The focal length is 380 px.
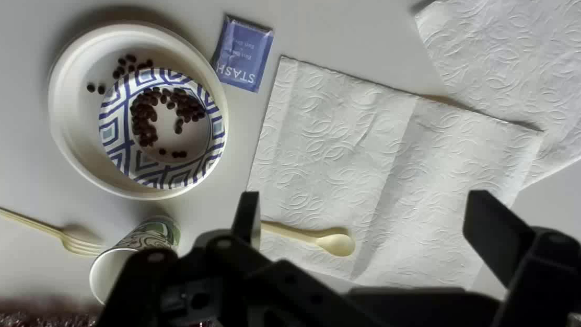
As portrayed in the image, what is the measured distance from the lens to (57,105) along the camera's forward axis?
481 mm

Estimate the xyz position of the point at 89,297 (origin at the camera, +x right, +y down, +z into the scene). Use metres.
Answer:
(-0.304, 0.203, 0.582)

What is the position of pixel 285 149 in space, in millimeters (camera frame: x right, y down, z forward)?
(-6, -19, 504)

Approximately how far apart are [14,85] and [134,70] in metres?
0.156

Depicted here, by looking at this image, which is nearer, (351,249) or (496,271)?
(496,271)

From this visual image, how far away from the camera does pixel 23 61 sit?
47.9 centimetres

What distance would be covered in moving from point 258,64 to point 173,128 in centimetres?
13.9

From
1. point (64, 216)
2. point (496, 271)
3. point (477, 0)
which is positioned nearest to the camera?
point (496, 271)

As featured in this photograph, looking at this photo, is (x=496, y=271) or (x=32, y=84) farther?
(x=32, y=84)

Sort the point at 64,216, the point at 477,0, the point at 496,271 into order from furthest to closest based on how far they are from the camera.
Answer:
the point at 64,216 > the point at 477,0 > the point at 496,271

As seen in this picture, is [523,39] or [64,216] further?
[64,216]

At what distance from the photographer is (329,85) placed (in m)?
0.476

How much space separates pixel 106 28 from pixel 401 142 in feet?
1.267

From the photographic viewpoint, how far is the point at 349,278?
0.561 m

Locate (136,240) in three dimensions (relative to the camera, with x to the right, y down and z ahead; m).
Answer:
(-0.183, 0.092, 0.457)

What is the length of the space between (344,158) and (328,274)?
0.178 meters

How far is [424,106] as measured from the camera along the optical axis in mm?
481

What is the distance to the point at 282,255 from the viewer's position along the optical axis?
0.554 meters

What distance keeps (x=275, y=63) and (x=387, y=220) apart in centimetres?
26.0

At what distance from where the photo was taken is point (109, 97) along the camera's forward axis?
458mm

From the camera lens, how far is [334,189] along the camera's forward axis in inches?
20.40

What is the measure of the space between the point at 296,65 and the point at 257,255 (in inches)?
15.30

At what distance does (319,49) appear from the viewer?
18.33 inches
